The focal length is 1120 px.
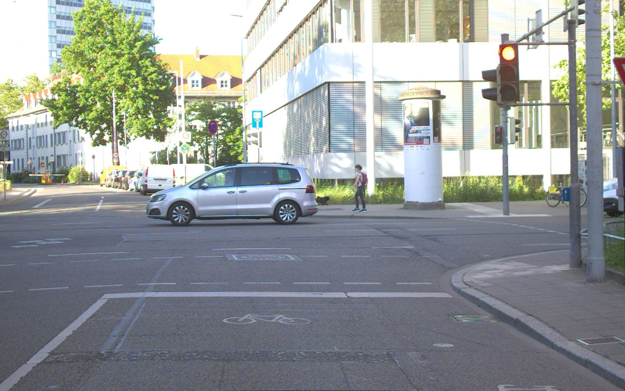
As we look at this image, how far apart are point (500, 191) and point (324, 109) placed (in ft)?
44.2

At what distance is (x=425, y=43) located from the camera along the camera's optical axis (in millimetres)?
49724

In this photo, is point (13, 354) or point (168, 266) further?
point (168, 266)

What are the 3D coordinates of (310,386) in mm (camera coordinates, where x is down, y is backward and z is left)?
(1400, -8083, 2)

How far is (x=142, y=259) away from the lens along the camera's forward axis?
18.9 metres

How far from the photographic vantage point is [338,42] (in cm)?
4923

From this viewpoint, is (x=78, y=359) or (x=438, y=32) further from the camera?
(x=438, y=32)

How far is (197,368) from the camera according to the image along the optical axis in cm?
878

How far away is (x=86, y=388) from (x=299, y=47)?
187 feet

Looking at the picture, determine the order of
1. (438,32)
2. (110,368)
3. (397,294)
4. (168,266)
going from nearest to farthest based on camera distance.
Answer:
(110,368)
(397,294)
(168,266)
(438,32)

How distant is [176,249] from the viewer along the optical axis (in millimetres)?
20981

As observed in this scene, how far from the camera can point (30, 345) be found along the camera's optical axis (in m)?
10.1

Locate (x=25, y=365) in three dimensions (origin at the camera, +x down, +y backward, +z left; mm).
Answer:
(1397, -9027, 2302)

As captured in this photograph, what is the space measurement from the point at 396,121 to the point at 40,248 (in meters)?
29.2

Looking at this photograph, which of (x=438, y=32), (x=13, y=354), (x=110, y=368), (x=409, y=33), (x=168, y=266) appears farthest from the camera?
(x=409, y=33)

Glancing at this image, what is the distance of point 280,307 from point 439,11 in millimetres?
38951

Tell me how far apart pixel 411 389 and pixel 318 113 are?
158 ft

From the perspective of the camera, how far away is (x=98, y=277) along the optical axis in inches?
637

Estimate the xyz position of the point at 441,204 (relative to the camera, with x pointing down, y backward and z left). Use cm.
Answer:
(44, -3858, -454)

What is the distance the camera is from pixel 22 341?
10315 mm

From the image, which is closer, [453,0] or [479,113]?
[479,113]

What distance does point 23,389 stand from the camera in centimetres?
804

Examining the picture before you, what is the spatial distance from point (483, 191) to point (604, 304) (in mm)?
30815
